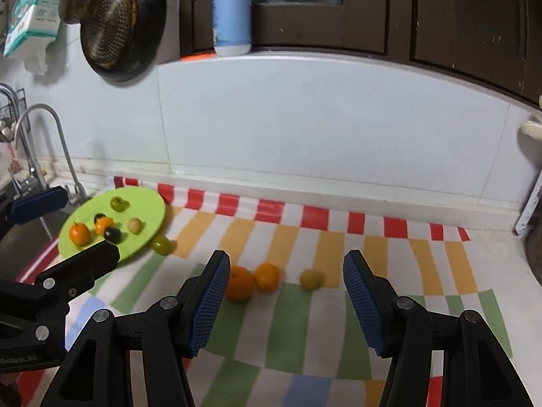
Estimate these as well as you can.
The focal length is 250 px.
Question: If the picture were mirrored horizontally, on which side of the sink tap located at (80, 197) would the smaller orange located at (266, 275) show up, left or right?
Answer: left

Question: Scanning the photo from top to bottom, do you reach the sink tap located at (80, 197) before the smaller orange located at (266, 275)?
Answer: yes

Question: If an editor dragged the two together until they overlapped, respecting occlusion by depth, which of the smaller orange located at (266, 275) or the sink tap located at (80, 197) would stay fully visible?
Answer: the smaller orange

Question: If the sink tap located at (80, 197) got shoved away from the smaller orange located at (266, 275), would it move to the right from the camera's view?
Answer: no

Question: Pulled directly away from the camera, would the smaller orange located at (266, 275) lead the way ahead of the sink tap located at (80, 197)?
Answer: no

